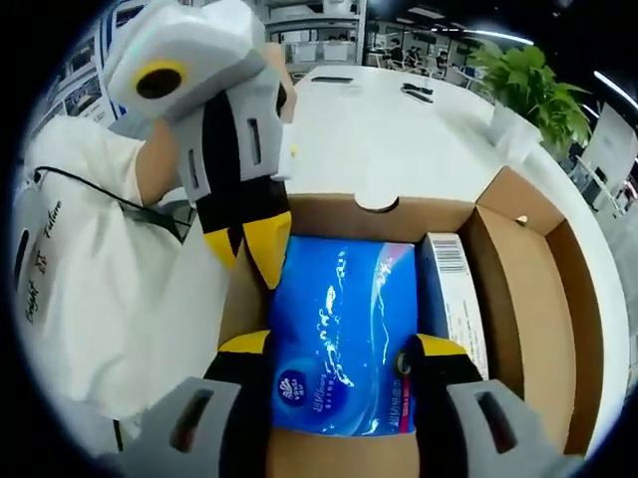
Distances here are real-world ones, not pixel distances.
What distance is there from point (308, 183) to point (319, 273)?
0.568 ft

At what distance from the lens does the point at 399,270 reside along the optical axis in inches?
5.37

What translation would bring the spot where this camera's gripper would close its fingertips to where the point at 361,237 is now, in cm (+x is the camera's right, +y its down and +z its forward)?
(0.7, -5.9, 2.2)

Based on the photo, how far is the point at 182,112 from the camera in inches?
3.22

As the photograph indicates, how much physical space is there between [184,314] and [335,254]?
174 millimetres

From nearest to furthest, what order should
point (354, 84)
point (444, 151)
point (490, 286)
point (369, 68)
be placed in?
point (490, 286) → point (444, 151) → point (354, 84) → point (369, 68)

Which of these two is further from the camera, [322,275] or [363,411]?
[322,275]

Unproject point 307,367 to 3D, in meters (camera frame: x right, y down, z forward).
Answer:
(-0.015, 0.067, 0.097)

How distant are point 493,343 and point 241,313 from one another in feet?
0.508

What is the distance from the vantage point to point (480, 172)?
318 millimetres

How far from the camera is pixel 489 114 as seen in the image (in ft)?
2.173

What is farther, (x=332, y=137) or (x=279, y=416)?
(x=332, y=137)

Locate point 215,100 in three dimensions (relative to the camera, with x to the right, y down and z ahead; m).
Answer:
(-0.069, -0.083, 0.085)

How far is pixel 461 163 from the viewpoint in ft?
1.069

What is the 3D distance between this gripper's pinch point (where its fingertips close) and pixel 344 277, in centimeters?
3.4

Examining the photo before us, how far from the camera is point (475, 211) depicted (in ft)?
0.418

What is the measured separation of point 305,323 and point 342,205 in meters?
0.074

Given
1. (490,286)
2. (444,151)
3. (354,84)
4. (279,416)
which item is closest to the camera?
(279,416)

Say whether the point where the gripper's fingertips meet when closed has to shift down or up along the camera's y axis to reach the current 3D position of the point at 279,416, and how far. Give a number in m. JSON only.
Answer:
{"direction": "down", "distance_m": 0.037}

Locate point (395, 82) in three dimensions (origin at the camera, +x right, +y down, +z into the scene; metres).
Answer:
(0.277, -0.750, 0.737)

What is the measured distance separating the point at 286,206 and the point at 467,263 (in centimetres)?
12.7

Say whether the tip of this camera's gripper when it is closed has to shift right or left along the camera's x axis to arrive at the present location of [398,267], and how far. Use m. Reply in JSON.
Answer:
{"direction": "right", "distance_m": 0.031}

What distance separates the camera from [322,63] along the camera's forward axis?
1470mm

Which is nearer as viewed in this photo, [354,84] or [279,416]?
[279,416]

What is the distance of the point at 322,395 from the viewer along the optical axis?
8.8 cm

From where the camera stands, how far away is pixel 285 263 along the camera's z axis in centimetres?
13.5

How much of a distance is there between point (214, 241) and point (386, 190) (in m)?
0.220
